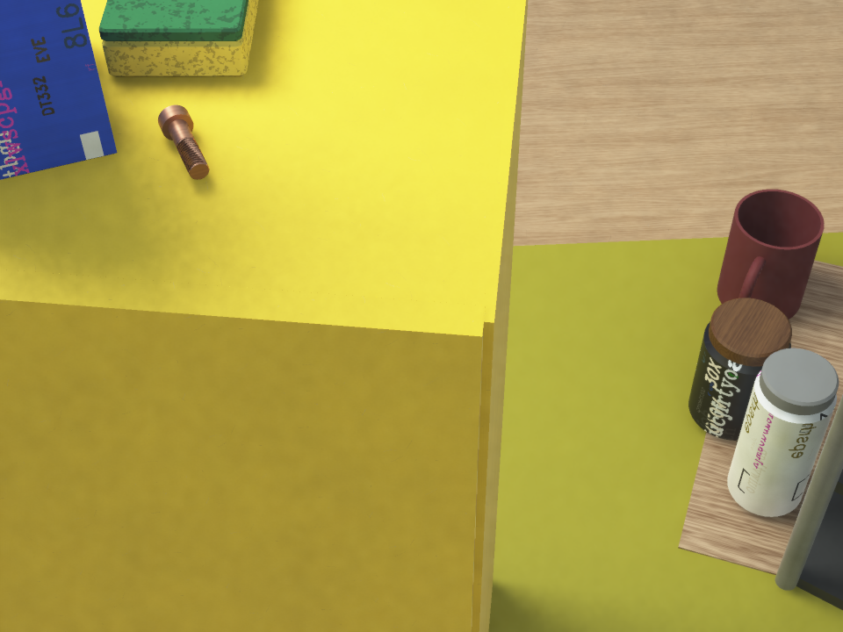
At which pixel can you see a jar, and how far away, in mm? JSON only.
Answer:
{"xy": [734, 362], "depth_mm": 1042}

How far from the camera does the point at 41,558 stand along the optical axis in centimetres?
57.3

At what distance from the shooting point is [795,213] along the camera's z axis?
1.189m

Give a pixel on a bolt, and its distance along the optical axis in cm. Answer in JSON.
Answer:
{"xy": [183, 140], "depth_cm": 48.6}

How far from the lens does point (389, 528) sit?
1.717ft

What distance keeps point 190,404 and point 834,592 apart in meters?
0.685

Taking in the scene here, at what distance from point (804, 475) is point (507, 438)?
0.821 ft

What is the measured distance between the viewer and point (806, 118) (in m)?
2.499

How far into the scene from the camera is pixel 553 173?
239.7 cm

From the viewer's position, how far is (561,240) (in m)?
2.275

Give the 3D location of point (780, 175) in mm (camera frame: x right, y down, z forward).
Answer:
(665, -261, 2388)

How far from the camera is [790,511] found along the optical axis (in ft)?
3.460

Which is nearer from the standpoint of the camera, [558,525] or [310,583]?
[310,583]

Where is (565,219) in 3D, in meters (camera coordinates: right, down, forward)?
(0.259, -0.174, 2.313)

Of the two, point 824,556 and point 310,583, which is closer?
point 310,583

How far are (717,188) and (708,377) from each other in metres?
1.361

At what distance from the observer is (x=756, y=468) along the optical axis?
1016 millimetres

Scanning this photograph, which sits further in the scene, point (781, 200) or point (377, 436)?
point (781, 200)

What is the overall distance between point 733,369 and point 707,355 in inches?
1.05
